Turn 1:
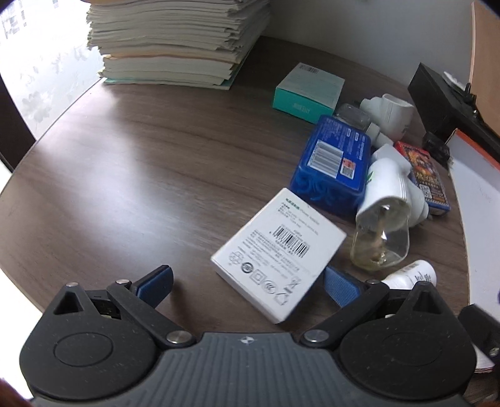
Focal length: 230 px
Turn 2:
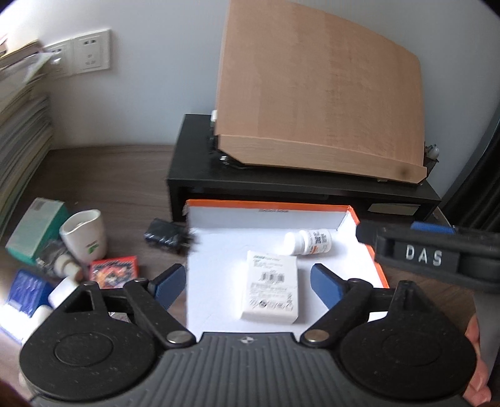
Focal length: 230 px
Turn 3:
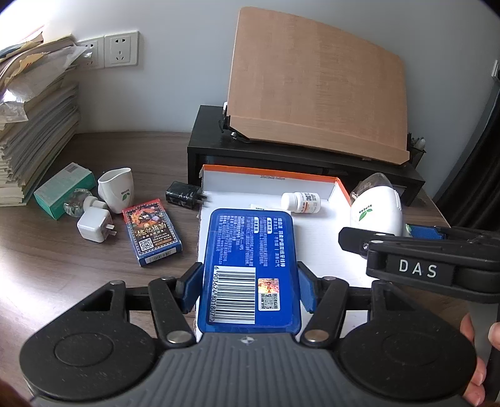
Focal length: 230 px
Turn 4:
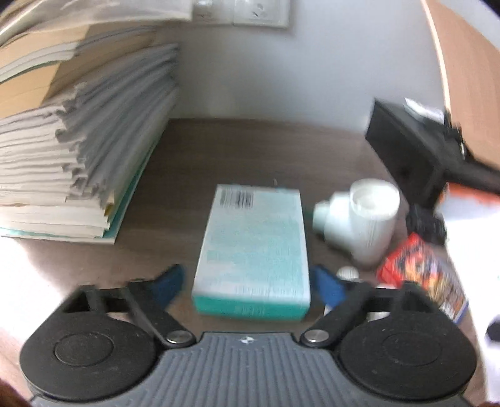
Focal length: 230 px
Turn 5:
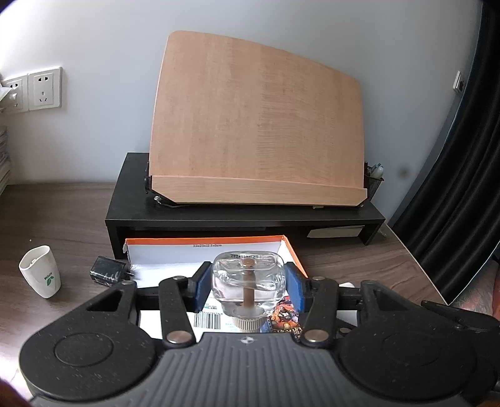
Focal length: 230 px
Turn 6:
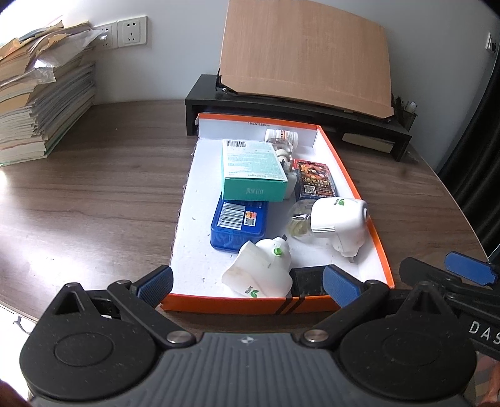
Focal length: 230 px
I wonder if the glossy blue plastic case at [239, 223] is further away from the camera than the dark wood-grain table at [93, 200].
no
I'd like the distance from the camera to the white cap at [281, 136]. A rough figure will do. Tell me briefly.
15 inches, roughly.
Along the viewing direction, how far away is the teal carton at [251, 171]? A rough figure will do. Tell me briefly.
The camera is 10 inches from the teal carton at [251, 171].
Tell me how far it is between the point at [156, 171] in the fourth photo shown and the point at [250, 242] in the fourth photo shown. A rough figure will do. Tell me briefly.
Somewhere around 6 inches.
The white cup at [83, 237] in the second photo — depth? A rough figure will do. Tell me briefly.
That's 8 inches.
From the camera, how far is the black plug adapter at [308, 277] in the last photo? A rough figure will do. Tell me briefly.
8 inches.
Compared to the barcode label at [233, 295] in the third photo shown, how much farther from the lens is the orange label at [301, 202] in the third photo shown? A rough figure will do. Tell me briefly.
Just about 9 inches.
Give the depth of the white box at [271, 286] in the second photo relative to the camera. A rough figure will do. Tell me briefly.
Approximately 9 inches.
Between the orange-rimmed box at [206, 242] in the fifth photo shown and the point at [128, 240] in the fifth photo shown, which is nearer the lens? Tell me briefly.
That's the point at [128, 240] in the fifth photo shown.
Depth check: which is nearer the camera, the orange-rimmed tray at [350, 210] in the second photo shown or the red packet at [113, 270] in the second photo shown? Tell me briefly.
The red packet, I think.
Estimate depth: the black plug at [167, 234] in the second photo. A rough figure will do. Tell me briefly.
The black plug at [167, 234] in the second photo sits about 10 inches away.
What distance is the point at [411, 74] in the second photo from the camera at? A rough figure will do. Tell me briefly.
I'd estimate 12 inches.
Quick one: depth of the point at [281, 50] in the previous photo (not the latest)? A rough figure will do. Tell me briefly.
13 inches or so.
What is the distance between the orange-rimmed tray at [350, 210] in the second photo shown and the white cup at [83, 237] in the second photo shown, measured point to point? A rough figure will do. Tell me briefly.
Roughly 13 inches in a straight line.
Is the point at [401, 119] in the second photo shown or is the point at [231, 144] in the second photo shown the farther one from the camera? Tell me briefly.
The point at [401, 119] in the second photo shown is farther.
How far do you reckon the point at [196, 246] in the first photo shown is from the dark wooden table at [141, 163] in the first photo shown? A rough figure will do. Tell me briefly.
Somewhere around 4 inches.
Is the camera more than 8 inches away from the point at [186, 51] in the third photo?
yes
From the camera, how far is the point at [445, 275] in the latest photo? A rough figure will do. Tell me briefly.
Estimated at 4 inches.
